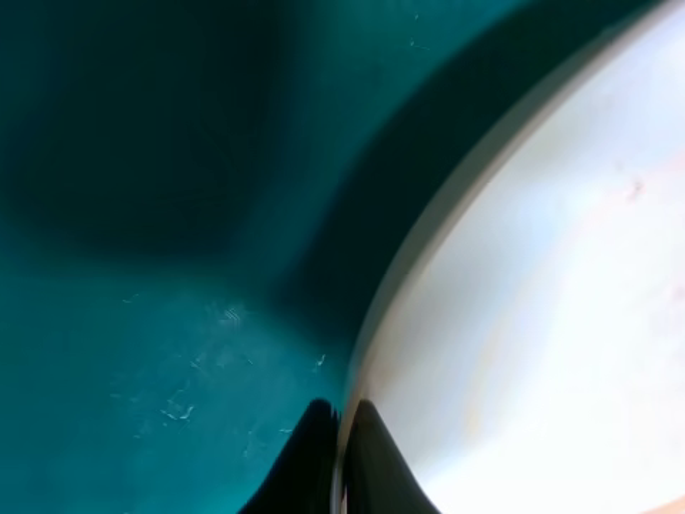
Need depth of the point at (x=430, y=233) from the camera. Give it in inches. 3.7 in
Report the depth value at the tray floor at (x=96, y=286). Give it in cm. 9.1 cm
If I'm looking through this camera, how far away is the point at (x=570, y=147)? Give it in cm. 8.8 cm
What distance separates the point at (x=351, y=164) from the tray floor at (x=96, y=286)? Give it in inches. 2.2 in
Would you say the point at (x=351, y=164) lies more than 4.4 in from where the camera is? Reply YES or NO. NO
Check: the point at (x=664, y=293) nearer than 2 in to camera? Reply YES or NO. NO
